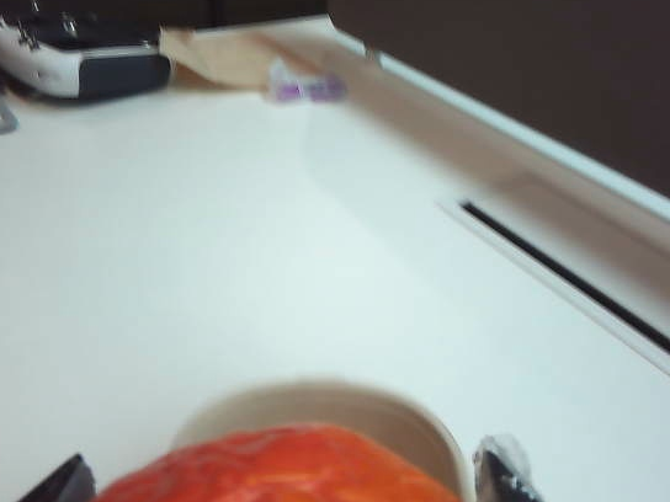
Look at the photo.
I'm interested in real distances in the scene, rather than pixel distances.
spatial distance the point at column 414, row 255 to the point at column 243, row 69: 41 cm.
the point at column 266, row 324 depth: 35 cm.
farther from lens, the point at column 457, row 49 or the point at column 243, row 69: The point at column 243, row 69.
